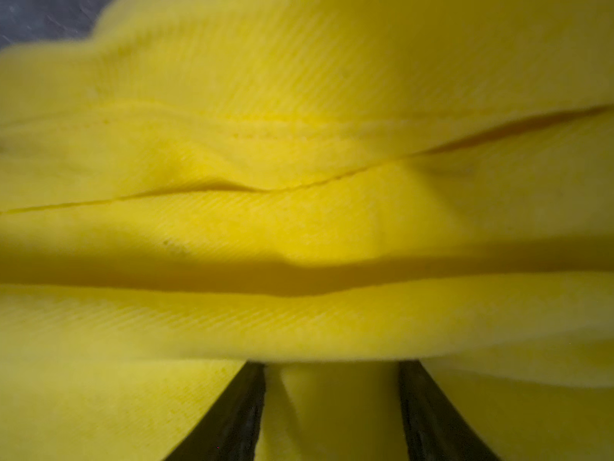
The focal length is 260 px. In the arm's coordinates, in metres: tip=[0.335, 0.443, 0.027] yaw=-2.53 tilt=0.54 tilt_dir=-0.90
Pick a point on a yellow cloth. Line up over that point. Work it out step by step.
Yellow cloth: pixel (330, 188)
Where the gripper would land: (327, 373)
Offset right in the picture ≈ 0.001 m
Offset up in the picture ≈ 0.059 m
Picture right, in the arm's axes = (cos(yaw), sin(yaw)) = (cos(-2.53), sin(-2.53)) = (-0.819, -0.574)
Picture up, in the arm's axes = (-sin(yaw), cos(yaw)) = (0.574, -0.819)
Move = offset right * picture right + offset up * picture up = 0.001 * (-0.819, -0.574) + 0.059 * (0.574, -0.819) = (0.033, -0.049) m
Target = tip + move = (0.335, 0.443) + (0.033, -0.049) = (0.368, 0.394) m
Distance to move = sqrt(0.033^2 + (-0.049)^2) = 0.059 m
Lined up before the move (within 0.02 m)? 0.059 >= 0.02, so no
